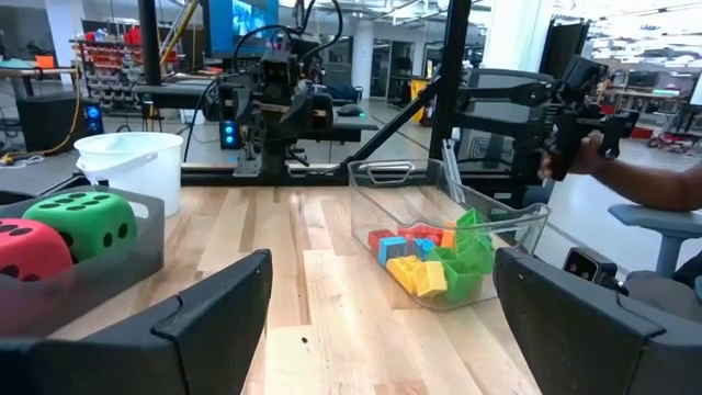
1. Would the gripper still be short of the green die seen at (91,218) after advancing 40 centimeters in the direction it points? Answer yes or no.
no
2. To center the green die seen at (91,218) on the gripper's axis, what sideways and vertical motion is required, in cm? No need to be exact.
left 29, down 9
